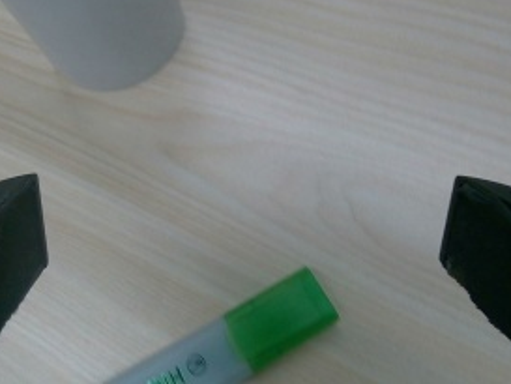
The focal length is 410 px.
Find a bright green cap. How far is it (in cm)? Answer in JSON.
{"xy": [289, 311], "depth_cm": 15.7}
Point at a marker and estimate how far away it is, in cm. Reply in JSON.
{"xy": [227, 351], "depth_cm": 15.4}
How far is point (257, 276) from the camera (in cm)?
17.6
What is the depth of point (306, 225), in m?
0.182
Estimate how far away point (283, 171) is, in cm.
19.4
